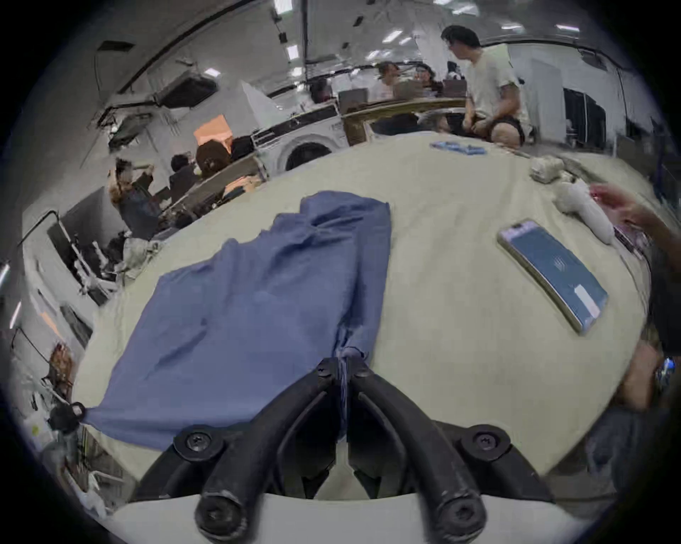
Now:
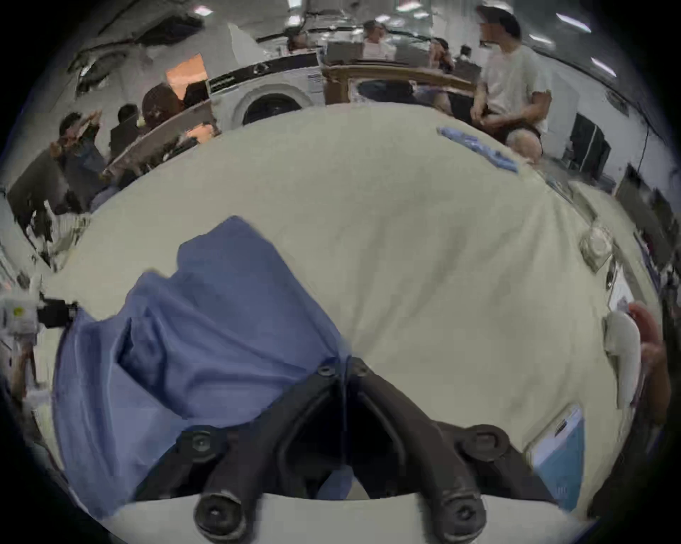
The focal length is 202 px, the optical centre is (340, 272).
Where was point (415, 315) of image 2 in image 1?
[416, 201]
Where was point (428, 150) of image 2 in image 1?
[422, 157]
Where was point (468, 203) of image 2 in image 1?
[441, 171]
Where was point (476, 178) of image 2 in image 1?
[449, 162]
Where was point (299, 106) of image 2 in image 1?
[329, 151]
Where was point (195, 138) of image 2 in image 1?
[240, 188]
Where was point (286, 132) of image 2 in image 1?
[334, 166]
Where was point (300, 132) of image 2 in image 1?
[344, 164]
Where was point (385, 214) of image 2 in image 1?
[400, 182]
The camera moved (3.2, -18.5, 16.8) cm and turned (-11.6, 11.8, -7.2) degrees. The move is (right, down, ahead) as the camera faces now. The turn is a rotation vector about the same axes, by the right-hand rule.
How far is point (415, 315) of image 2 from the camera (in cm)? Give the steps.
In image 1: (416, 201)
Lens distortion: too large to triangulate
Estimated depth ≈ 11.8 cm
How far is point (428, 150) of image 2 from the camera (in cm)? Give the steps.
In image 1: (422, 157)
Lens distortion: too large to triangulate
Estimated depth ≈ 26.6 cm
